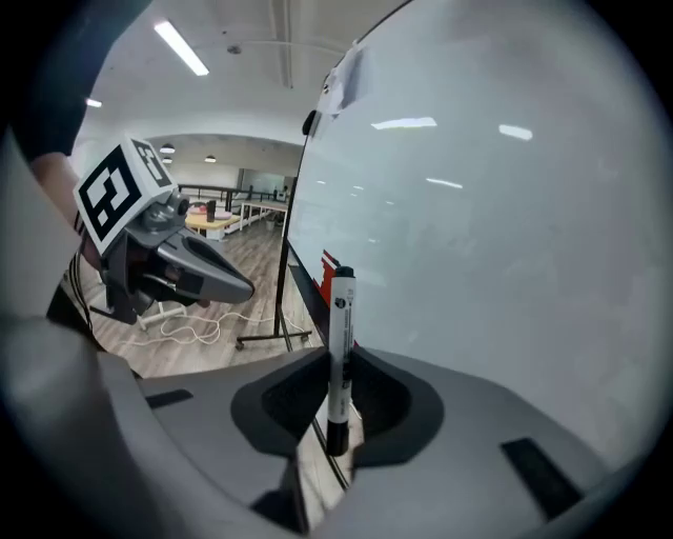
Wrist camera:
Is the spot at pixel 379,205 further away from the camera than the spot at pixel 472,352? (Y/N)
Y
Which is closer to the camera if you compare the spot at pixel 472,373 and the spot at pixel 366,154?
The spot at pixel 472,373
The spot at pixel 474,183 — depth?
110 mm
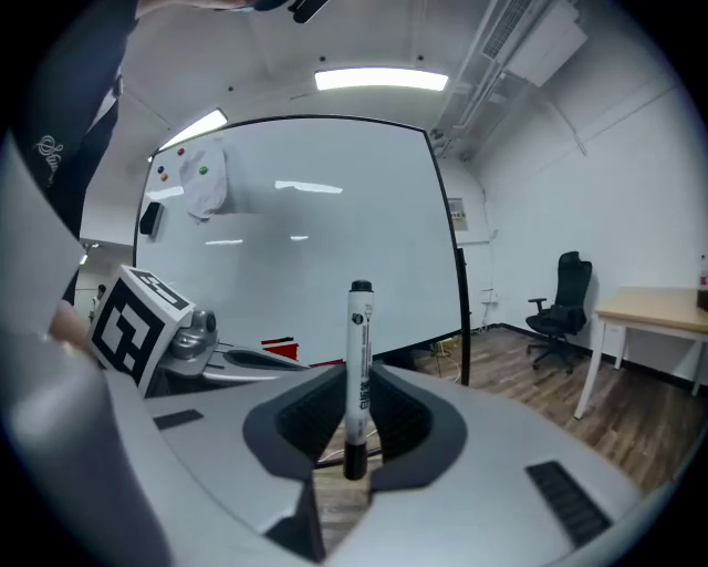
Is the spot at pixel 426,392 further away from the camera than the spot at pixel 437,136? (Y/N)
N
Which is closer to the camera if you compare the spot at pixel 257,232 and the spot at pixel 387,329?
The spot at pixel 257,232
The spot at pixel 485,332 — depth?
2310 mm
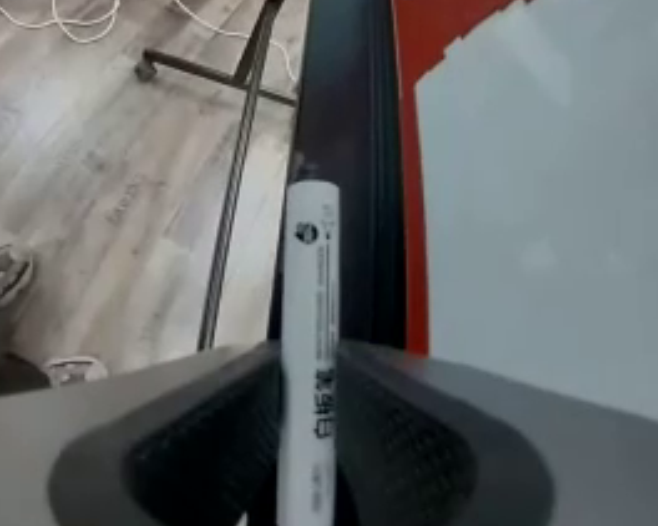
Is the spot at pixel 609,255 further away from the camera than the black ledge at 350,118? (Y/N)
N
Which is closer to the camera if you compare the spot at pixel 158,188 and the whiteboard marker at 305,267?
The whiteboard marker at 305,267
The spot at pixel 639,31 — depth?
63 mm
